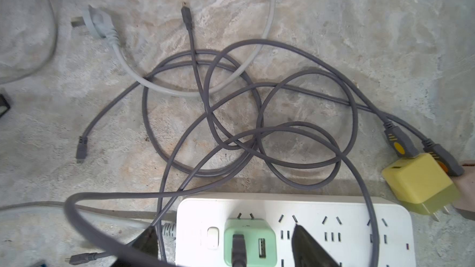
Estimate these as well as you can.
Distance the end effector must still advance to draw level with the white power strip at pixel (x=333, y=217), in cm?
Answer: 6.1
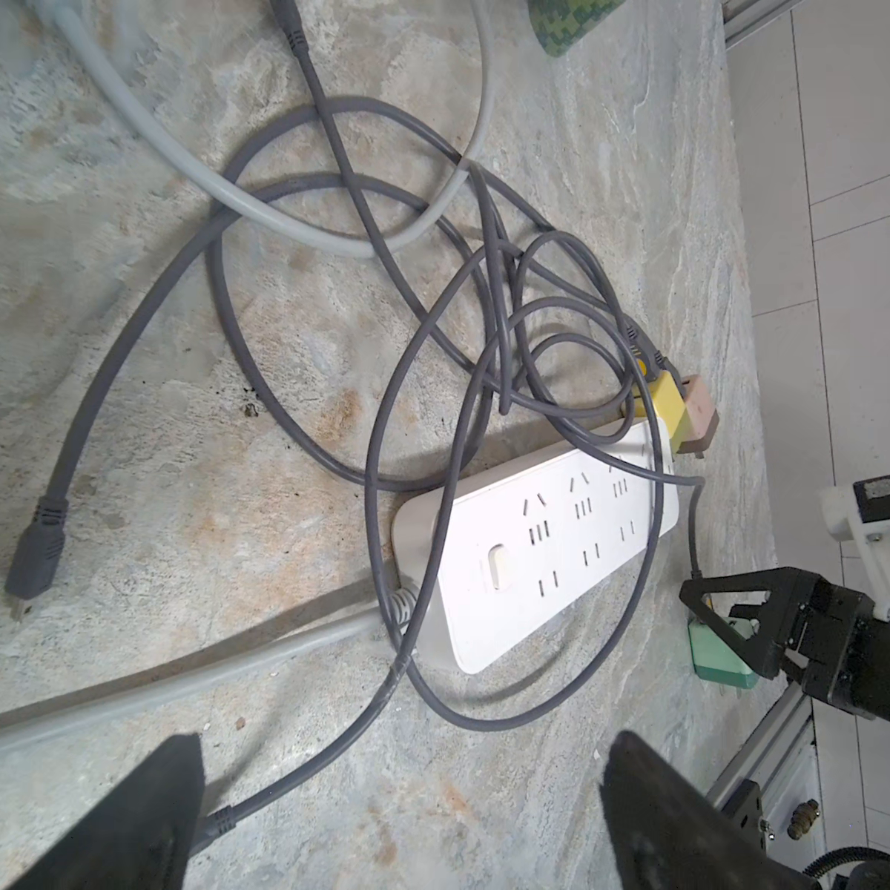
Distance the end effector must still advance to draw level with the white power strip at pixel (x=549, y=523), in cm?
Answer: 14.4
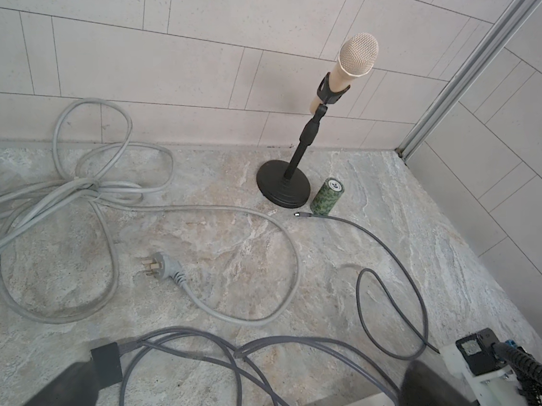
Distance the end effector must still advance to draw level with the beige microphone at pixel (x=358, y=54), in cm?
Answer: 37.4
